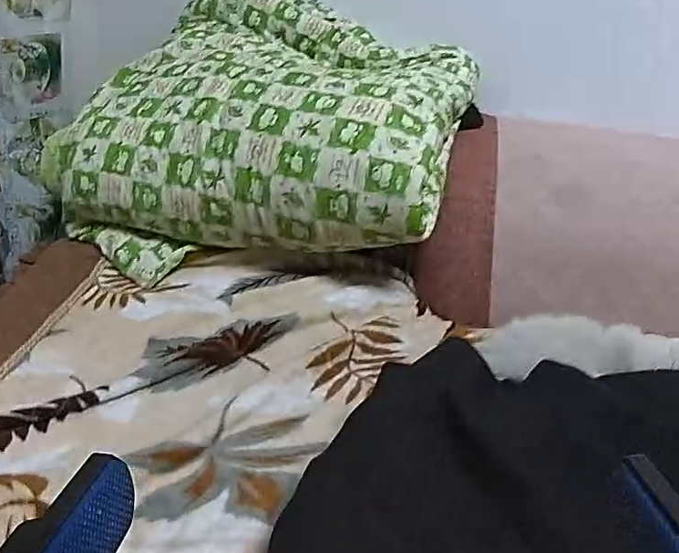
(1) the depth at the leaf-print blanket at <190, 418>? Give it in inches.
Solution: 17.2in
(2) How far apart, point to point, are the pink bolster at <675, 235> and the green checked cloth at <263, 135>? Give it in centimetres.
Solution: 49.1cm
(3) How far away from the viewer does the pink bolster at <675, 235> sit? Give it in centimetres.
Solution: 58.0cm
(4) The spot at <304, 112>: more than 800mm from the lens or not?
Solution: No
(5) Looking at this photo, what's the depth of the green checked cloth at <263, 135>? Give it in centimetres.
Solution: 58.9cm
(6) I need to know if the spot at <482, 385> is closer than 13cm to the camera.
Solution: No
